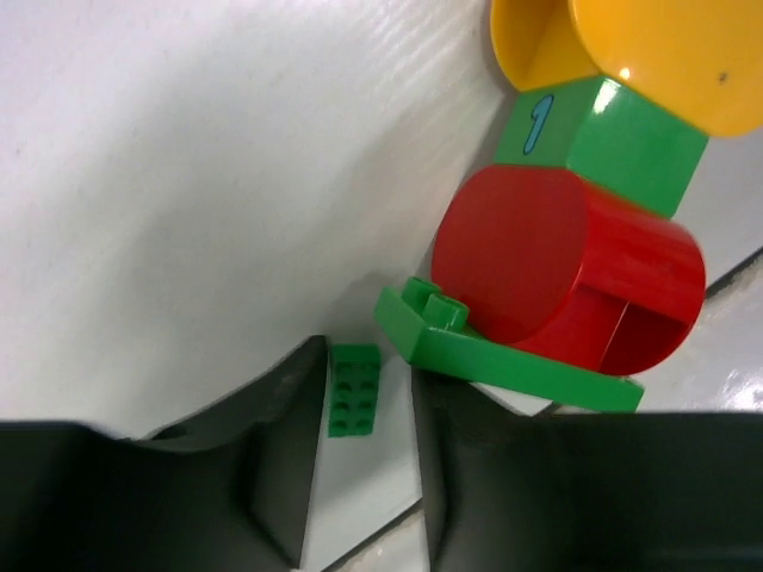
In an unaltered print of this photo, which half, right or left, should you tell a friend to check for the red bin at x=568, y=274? right
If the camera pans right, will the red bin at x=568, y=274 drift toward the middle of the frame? yes
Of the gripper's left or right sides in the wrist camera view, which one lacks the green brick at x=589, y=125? left
